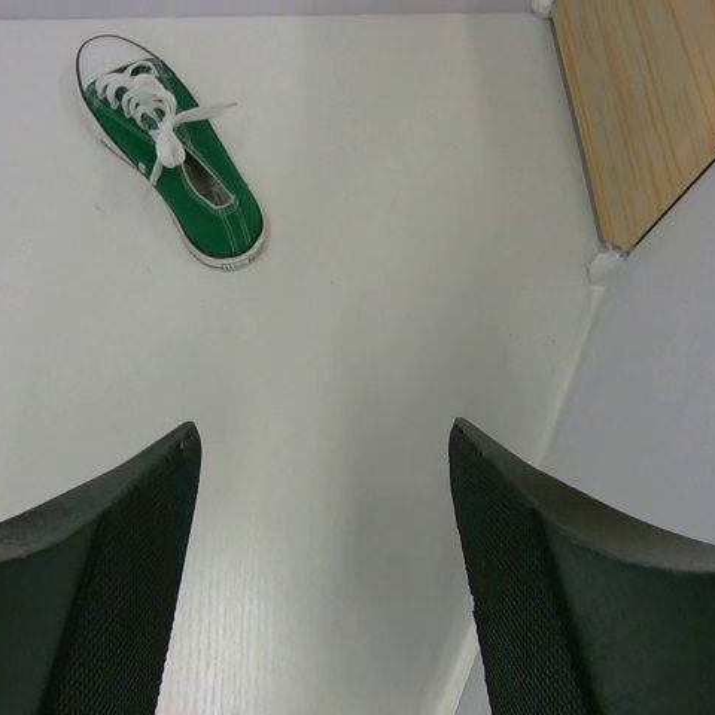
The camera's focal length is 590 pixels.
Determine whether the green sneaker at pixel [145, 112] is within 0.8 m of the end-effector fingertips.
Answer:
yes
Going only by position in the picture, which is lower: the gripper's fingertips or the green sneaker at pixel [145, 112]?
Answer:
the gripper's fingertips
